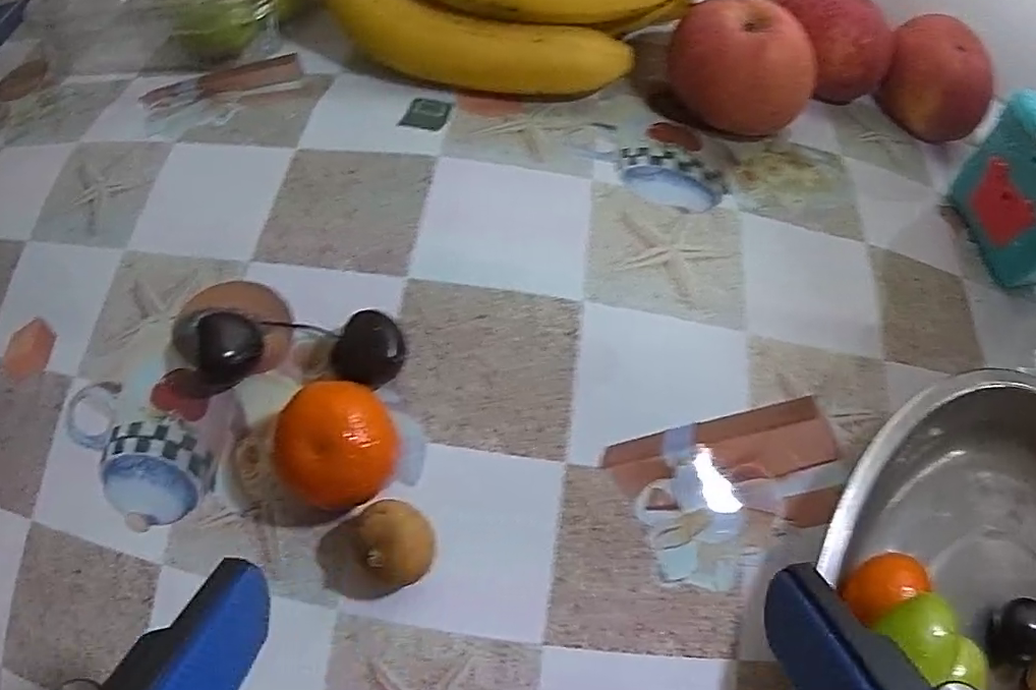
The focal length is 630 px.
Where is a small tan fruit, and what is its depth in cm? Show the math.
Pixel: (396, 537)
Edge pixels: (386, 498), (405, 586)
Size in the image = √((405 − 386)² + (586 − 498)²) = 90 px
Real size ≈ 2.7 cm
Depth = focal length × real size ÷ size in the image = 630 × 2.7 ÷ 90 = 18.9 cm
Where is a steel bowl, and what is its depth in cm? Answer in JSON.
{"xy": [989, 477], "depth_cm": 21.2}
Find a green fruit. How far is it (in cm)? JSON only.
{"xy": [921, 625], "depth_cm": 14.0}
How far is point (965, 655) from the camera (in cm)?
15.2
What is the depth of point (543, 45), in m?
0.256
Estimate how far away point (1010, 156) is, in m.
0.225
